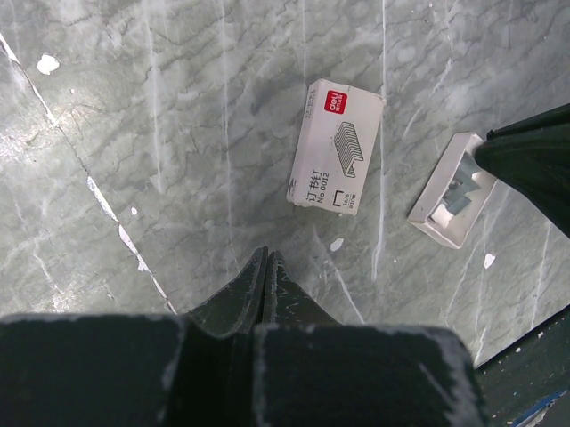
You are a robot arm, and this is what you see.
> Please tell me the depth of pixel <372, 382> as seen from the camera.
about 3.0 centimeters
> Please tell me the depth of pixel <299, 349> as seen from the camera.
about 3.2 centimeters
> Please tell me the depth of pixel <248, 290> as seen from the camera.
about 9.7 centimeters
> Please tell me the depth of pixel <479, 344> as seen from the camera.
about 22.8 centimeters
